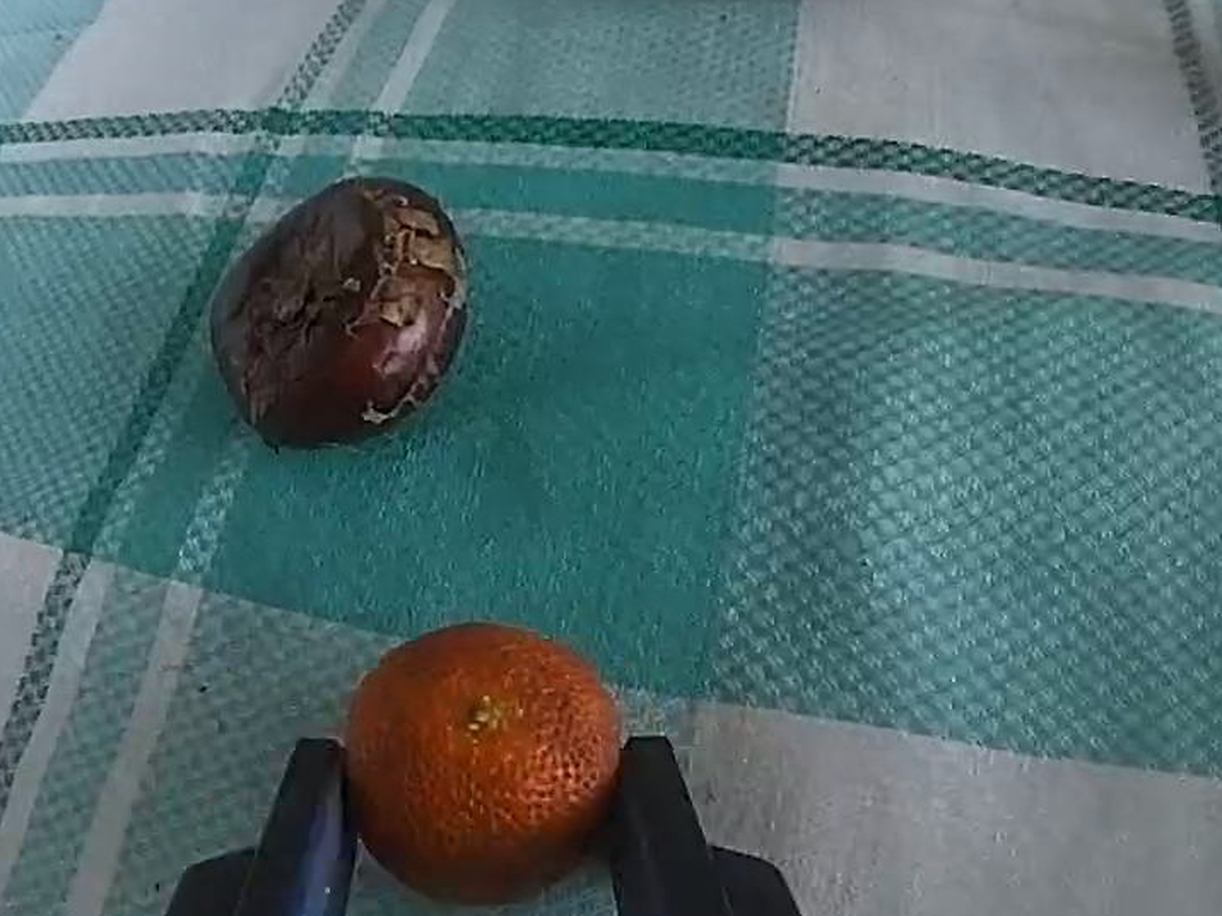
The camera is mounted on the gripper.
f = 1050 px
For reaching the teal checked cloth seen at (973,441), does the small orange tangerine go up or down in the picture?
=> Up
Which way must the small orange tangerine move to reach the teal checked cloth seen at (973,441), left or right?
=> Right
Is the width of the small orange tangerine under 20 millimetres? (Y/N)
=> N
